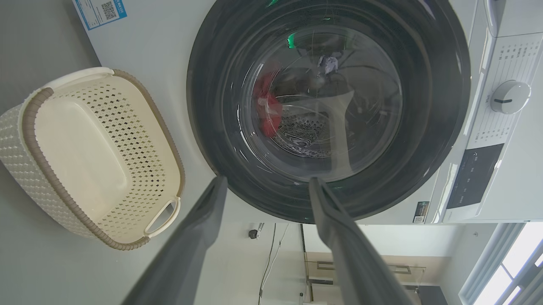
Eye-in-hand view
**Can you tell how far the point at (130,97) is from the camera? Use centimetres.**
Roughly 37.4 centimetres from the viewpoint.

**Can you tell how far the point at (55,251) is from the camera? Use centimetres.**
Roughly 33.6 centimetres from the viewpoint.

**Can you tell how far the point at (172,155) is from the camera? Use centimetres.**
Roughly 43.9 centimetres from the viewpoint.

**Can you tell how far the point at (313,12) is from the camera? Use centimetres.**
Roughly 29.8 centimetres from the viewpoint.

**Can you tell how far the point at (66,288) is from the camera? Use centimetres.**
Roughly 34.5 centimetres from the viewpoint.

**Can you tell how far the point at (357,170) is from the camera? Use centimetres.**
Roughly 40.9 centimetres from the viewpoint.

